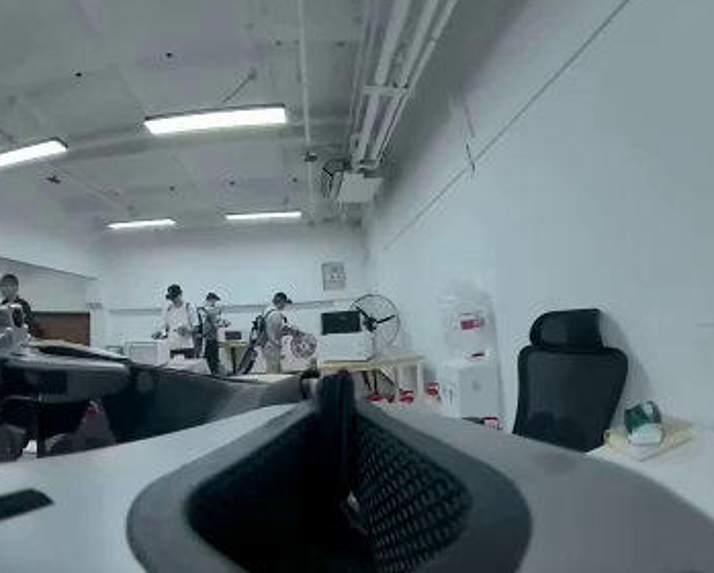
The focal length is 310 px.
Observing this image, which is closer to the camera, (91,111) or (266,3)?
(266,3)

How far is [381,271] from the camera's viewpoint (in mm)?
5182

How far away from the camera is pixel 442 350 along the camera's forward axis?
2863mm

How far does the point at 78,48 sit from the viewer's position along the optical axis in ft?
5.585

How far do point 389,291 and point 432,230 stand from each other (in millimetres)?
2048

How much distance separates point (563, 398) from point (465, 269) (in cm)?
127.8

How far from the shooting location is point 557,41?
0.992 meters

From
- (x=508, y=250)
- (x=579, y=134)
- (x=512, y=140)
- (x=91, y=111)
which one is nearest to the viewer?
(x=579, y=134)

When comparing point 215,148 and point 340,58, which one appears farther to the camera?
point 215,148

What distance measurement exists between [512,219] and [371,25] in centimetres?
171.3

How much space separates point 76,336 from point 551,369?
7062mm

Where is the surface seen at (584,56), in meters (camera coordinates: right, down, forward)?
(0.933, -0.891, 0.890)

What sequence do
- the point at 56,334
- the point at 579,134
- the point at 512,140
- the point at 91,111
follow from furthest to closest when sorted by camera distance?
the point at 56,334
the point at 91,111
the point at 512,140
the point at 579,134

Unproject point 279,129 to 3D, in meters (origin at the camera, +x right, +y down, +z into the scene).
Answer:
(-0.940, -1.912, 3.407)

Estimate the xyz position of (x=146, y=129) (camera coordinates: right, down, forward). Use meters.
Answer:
(-2.622, -1.924, 3.052)

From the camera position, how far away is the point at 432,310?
302.8 centimetres

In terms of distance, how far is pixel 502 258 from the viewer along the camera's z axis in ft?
5.836

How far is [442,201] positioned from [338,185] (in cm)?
180.0

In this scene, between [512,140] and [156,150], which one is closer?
[512,140]

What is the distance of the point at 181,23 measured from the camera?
1838mm

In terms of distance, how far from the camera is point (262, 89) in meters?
2.791

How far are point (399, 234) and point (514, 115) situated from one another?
2.532 metres

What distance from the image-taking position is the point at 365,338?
117.79 inches
